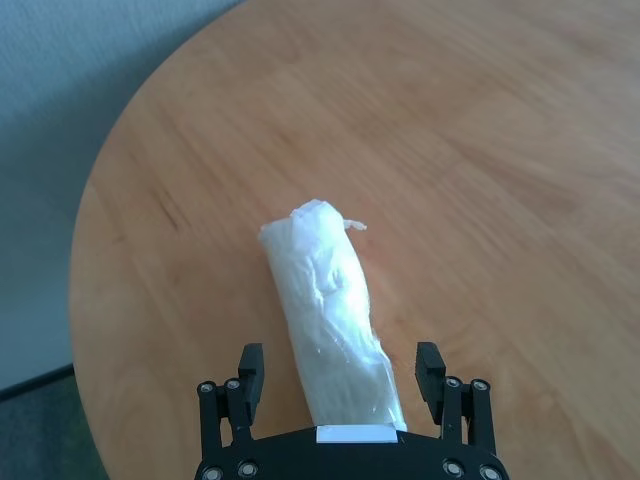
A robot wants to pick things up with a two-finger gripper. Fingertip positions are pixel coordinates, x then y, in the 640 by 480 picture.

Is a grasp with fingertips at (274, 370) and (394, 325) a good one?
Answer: Yes

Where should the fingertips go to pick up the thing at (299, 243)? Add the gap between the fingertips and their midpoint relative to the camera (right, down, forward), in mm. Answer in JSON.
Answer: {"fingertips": [[268, 333], [386, 296]], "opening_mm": 67, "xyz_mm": [7, 38, 213]}

